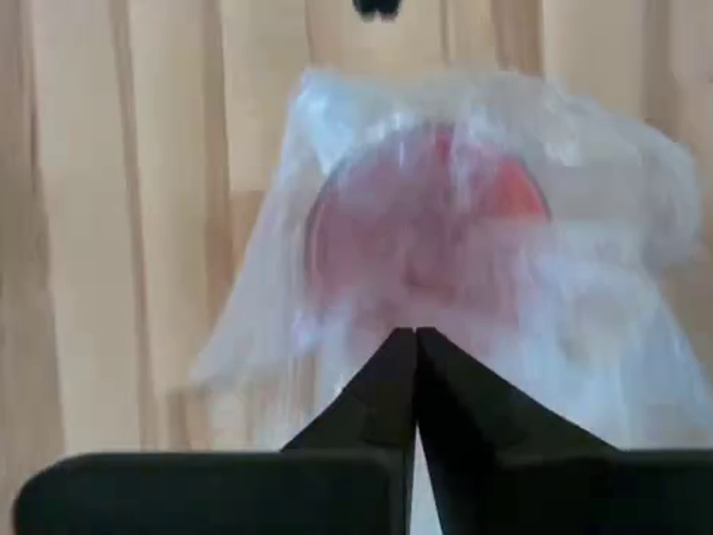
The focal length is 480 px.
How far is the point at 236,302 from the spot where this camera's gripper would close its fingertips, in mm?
160

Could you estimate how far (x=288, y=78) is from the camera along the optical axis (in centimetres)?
24.9

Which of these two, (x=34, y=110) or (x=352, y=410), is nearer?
(x=352, y=410)

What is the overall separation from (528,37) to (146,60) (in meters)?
0.20

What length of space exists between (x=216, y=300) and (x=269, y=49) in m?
0.13

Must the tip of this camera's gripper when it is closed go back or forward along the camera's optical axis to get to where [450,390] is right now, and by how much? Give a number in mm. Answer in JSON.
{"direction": "back", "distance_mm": 34}

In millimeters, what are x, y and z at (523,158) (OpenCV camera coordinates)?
(85, -56, 243)

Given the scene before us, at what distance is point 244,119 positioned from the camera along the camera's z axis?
0.25 m

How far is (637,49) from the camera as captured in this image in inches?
10.78

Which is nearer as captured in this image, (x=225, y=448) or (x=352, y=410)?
(x=352, y=410)

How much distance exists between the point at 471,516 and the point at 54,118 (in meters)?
0.26

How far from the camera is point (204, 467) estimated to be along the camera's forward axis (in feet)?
0.11

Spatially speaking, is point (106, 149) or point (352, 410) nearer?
point (352, 410)

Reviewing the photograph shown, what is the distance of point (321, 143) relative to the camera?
0.800 feet

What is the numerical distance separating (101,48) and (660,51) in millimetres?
306

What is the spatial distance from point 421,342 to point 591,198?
7.72 inches

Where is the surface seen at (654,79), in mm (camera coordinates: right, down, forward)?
(176, -111, 276)

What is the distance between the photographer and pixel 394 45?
0.26 m

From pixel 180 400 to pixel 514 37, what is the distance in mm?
264

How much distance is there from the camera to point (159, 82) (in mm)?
241

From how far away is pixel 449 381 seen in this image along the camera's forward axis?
0.08m

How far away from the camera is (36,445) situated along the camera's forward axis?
0.24 meters

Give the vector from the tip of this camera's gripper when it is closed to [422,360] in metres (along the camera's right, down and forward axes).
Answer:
(-0.003, -0.002, -0.022)

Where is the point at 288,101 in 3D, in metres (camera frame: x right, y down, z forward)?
(-0.035, -0.085, 0.249)

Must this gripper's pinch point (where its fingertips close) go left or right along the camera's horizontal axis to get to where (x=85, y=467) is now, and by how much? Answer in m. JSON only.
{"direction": "left", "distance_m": 0.034}
